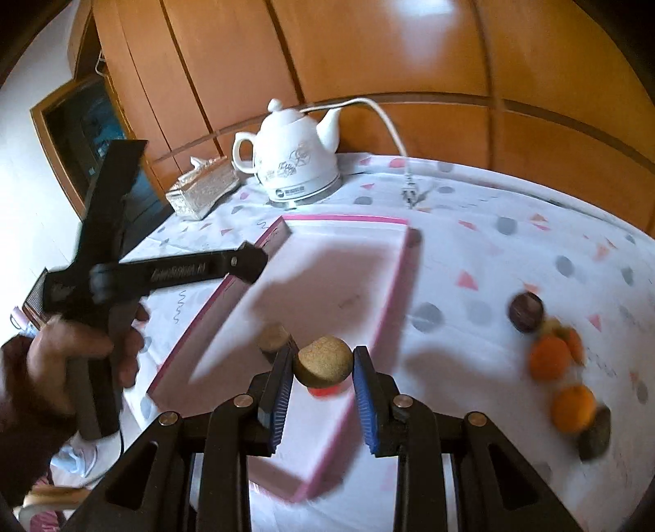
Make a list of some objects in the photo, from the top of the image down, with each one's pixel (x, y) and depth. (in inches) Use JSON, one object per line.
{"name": "white electric kettle", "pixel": [294, 158], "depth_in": 14.8}
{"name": "tissue box", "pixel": [194, 194], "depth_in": 20.2}
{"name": "white pink tray", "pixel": [336, 275], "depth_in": 11.2}
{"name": "dark purple fruit", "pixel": [526, 312], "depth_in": 6.8}
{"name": "brown cylindrical object", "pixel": [274, 336], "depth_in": 8.5}
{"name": "red round object", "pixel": [334, 390], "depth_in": 7.6}

